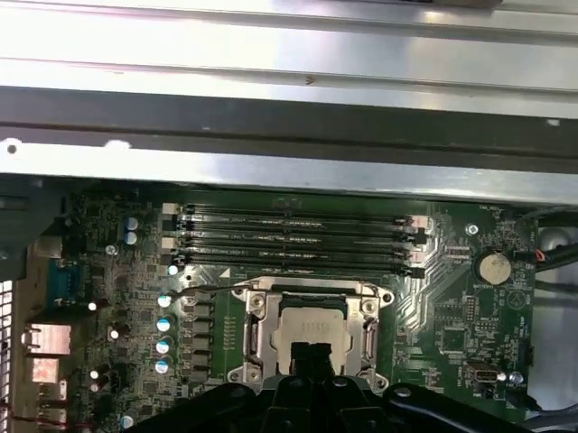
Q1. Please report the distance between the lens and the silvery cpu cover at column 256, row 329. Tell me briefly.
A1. Looks like 22.2 cm.

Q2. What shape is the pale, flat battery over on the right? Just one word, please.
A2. Round

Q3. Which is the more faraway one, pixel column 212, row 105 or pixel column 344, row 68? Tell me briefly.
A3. It's pixel column 344, row 68.

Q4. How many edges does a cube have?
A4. Twelve edges

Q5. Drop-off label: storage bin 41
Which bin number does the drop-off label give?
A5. The label gives bin number 41.

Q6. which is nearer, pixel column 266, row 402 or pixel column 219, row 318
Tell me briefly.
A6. Pixel column 266, row 402 is nearer the lens.

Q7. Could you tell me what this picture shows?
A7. A black gripper reaches over a green computer motherboard with a processor socket and memory slots, inside a metal case.

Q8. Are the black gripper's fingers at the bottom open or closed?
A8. They look closed

